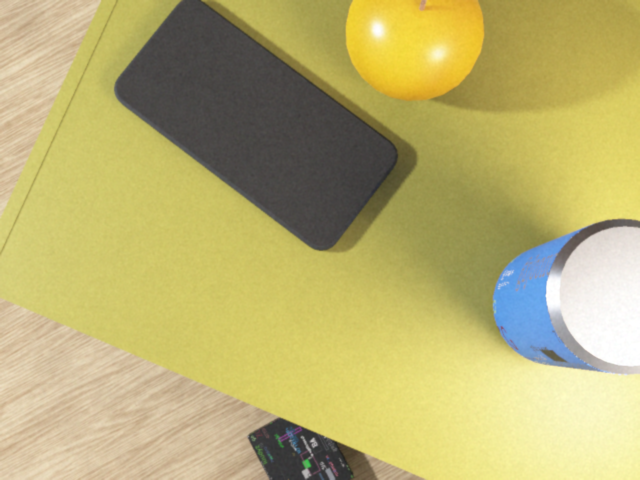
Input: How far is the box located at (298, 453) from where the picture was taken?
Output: approximately 85.2 centimeters
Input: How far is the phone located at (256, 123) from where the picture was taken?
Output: approximately 49.0 centimeters
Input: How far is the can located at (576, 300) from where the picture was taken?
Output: approximately 36.6 centimeters
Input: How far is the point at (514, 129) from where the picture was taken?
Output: approximately 49.8 centimeters
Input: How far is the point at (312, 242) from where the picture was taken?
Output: approximately 48.3 centimeters
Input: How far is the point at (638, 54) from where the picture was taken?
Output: approximately 50.3 centimeters
